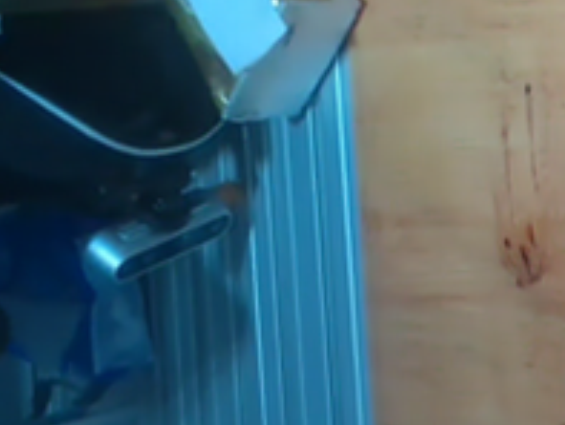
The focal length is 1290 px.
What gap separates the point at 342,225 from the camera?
2.320ft

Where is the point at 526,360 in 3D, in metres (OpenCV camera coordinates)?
(0.115, 0.070, 0.611)

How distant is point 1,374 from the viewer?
103.5cm

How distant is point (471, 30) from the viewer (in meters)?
0.61

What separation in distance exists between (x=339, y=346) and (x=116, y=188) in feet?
0.50

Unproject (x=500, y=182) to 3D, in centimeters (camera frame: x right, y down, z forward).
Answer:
(10.3, -1.4, 60.8)

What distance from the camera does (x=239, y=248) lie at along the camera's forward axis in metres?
0.79

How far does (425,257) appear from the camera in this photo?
0.66 meters

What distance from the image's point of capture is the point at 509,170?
0.60 metres

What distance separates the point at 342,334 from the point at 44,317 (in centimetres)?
23.8

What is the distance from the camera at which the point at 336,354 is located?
728mm

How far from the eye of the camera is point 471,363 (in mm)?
642

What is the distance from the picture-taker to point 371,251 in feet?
2.27

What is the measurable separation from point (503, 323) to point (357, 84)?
0.15 m

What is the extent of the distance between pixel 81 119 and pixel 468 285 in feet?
0.70

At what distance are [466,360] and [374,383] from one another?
0.07m

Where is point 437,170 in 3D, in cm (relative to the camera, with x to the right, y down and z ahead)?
(7.6, -2.0, 64.2)
